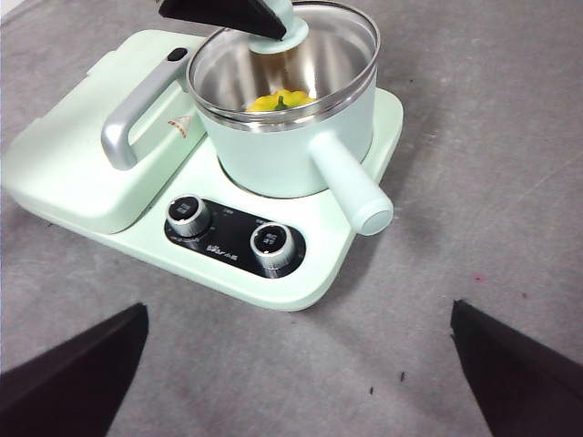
The black control panel seen at column 232, row 238 sits 34.7 cm from the camera.
Checking the spot at column 490, row 75 against the spot at column 89, row 323, the one with less depth is the spot at column 89, row 323.
The range from the camera to the spot at column 301, row 345 is 34.3 cm.
The depth of the spot at column 406, row 88 is 50.1 cm.
Straight-line distance, the spot at column 301, row 345 to the black control panel seen at column 232, row 238: 10.6 cm.
The nearer to the camera, of the spot at column 145, row 161 and the spot at column 421, row 69, is the spot at column 145, row 161.
The spot at column 224, row 185 has a depth from the camera of 38.5 cm.
